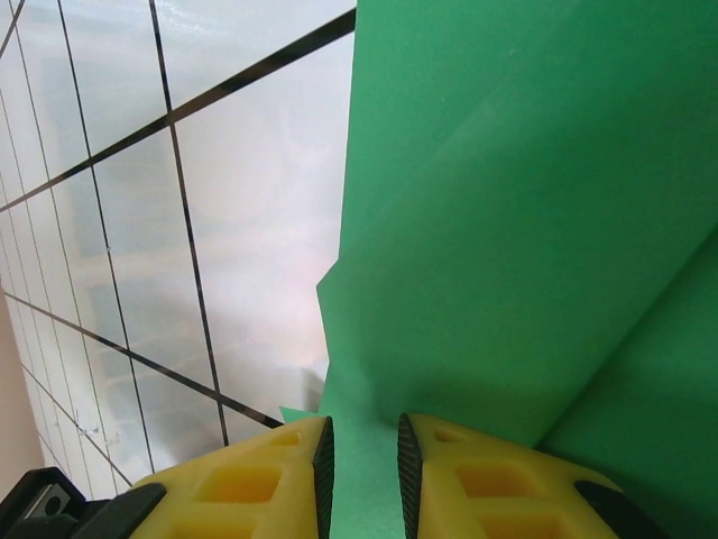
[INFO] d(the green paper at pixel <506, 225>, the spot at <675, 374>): 3.0 centimeters
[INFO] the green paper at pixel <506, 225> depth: 6.7 centimeters
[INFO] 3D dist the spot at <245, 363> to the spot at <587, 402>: 10.6 centimeters
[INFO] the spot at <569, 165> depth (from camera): 5.9 centimeters
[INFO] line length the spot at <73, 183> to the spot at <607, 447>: 28.2 centimeters
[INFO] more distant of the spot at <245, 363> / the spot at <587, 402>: The spot at <245, 363>
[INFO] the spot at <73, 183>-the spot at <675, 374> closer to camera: The spot at <675, 374>
